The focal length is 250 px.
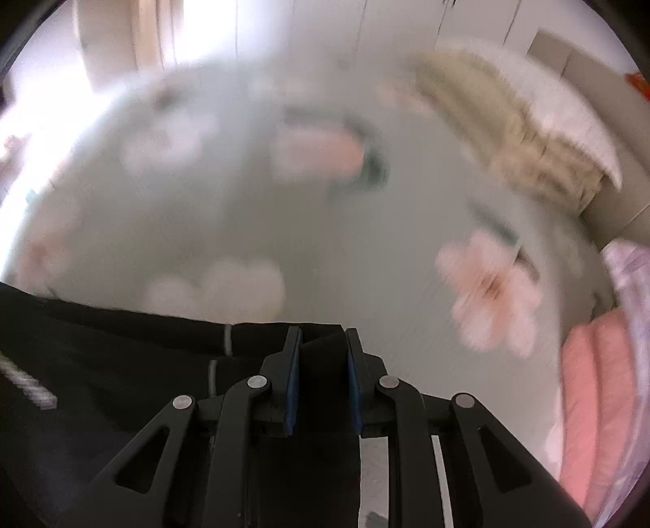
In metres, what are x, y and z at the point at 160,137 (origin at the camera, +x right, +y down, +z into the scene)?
(-0.347, -0.284, 0.391)

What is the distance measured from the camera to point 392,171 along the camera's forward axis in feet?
1.345

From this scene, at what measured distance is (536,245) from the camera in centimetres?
39.6

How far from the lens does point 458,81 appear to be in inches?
18.92

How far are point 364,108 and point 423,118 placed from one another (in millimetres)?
187

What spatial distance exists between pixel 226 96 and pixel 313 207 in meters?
0.472

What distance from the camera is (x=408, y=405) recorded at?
65mm

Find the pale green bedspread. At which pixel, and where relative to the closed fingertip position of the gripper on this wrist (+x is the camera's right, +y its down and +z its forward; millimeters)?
[325, 223], offset (2, -98, 198)

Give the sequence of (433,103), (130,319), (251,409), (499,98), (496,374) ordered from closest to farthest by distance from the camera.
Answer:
(251,409) < (130,319) < (496,374) < (499,98) < (433,103)

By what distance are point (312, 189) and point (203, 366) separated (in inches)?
10.98

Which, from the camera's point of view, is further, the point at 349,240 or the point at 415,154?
the point at 415,154

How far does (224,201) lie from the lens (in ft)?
1.060

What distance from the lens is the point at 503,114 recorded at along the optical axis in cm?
35.3

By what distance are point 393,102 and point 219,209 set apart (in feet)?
2.057

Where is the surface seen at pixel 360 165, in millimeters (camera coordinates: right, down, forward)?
(66, -182, 404)

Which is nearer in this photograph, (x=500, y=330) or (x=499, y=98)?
(x=500, y=330)

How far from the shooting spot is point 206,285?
26.1 centimetres

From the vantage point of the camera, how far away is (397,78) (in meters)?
0.789

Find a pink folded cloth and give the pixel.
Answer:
[597, 386]
